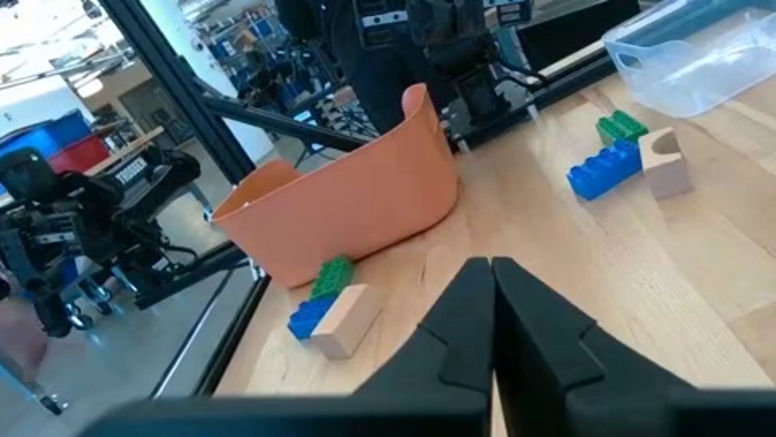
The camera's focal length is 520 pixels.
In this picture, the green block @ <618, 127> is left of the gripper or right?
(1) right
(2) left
1
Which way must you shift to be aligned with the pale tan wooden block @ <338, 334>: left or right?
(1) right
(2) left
2
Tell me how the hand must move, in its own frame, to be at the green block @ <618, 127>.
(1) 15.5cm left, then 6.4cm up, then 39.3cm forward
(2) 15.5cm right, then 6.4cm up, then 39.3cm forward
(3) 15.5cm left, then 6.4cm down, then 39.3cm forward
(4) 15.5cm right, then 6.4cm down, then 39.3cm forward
4
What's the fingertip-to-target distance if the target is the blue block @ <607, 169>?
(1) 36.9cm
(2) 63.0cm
1
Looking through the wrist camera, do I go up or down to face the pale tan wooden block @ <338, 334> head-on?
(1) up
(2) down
2
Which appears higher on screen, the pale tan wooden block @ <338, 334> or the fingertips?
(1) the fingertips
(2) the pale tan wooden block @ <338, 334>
1
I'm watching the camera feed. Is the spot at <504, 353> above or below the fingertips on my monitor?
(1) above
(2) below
2
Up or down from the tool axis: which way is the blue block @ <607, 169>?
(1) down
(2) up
1
